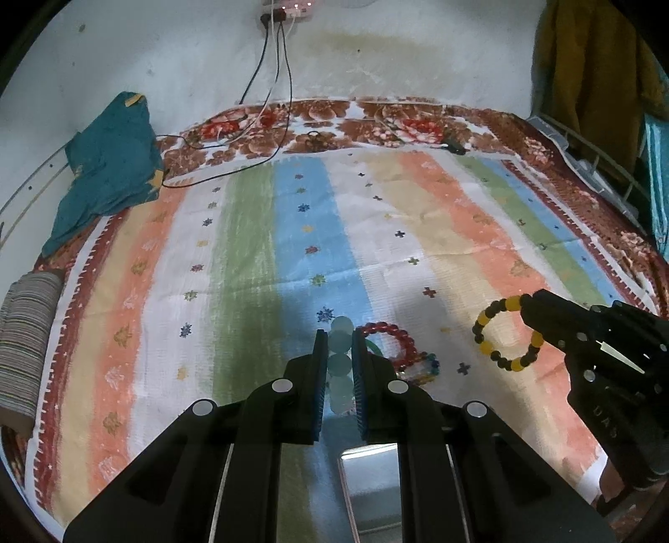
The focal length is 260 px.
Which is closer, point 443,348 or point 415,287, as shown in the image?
point 443,348

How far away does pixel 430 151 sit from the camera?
0.652 metres

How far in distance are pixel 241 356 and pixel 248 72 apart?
89.1 cm

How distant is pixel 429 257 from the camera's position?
1.240 feet

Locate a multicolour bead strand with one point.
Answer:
[422, 368]

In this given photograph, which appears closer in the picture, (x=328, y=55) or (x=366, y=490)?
(x=366, y=490)

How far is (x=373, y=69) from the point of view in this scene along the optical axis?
2.310 ft

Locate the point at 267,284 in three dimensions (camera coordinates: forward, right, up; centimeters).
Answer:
(35.1, -10.0, -1.2)

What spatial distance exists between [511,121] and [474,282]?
0.965 metres

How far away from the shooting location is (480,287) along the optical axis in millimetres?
342

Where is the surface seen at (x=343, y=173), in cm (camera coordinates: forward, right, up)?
(55.0, 1.0, 23.0)

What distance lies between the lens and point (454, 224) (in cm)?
43.6

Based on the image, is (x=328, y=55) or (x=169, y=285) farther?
(x=328, y=55)

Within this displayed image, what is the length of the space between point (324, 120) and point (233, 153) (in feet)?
1.033

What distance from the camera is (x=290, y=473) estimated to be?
19.1cm

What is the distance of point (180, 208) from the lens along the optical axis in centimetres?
47.5

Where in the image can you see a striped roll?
[25, 355]

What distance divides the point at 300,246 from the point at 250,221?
12.1cm

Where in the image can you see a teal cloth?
[109,176]

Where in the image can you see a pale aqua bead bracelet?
[340, 359]

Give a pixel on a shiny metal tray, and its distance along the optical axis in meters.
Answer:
(372,489), 0.182 meters

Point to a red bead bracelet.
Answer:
(389, 338)

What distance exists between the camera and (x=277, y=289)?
34.5 cm
